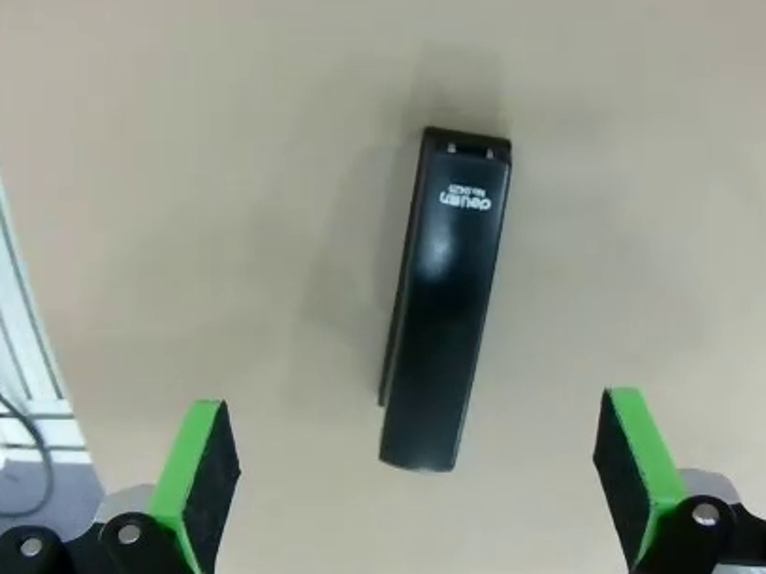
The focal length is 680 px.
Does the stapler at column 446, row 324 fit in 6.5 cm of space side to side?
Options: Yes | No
Yes

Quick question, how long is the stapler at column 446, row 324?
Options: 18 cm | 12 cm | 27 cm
12 cm

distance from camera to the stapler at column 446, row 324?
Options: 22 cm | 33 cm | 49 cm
22 cm

